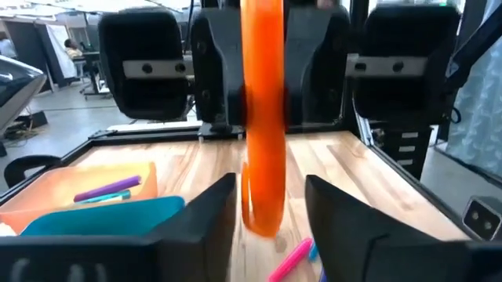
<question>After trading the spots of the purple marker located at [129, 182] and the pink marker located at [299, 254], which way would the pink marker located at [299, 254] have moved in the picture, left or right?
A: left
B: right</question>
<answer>A</answer>
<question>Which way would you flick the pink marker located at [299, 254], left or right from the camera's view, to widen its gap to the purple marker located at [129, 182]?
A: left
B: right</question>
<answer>B</answer>
